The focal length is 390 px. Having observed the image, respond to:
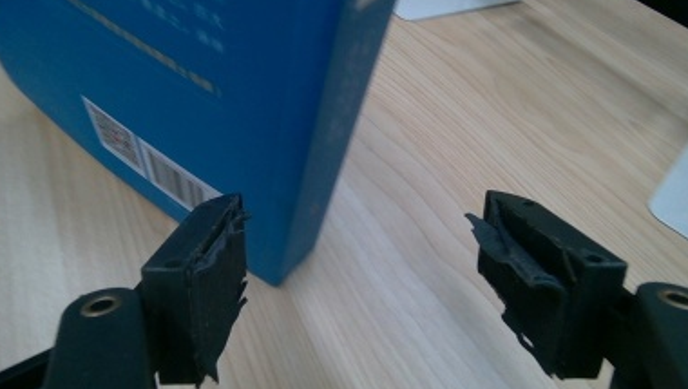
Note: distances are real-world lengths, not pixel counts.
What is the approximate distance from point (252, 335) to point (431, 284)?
7.8 cm

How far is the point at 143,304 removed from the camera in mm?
63

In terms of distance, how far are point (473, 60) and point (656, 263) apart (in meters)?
0.170

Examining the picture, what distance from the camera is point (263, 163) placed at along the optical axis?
116mm

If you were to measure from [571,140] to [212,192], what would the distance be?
218 millimetres

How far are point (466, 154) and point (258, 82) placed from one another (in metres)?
0.157

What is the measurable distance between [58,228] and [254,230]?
9.2 cm

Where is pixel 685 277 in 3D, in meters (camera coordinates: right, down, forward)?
(0.164, 0.040, 0.195)

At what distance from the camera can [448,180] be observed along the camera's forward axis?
0.693 feet

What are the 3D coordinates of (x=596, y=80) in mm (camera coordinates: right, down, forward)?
(186, -84, 293)

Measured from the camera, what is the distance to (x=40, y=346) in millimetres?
135

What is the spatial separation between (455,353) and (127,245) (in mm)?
141

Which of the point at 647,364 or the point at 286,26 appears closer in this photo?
the point at 647,364

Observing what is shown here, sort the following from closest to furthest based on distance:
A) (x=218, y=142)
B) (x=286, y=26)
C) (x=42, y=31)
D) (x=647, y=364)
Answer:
(x=647, y=364), (x=286, y=26), (x=218, y=142), (x=42, y=31)

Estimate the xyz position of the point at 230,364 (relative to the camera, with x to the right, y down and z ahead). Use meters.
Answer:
(-0.041, 0.062, 0.141)

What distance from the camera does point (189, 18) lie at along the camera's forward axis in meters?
0.097

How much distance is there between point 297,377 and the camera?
14.3 cm

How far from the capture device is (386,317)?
0.527ft

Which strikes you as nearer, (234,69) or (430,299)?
(234,69)

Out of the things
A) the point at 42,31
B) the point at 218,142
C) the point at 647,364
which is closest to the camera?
the point at 647,364

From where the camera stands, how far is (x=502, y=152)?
0.230m

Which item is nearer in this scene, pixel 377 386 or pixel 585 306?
pixel 585 306

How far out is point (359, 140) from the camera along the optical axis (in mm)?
220
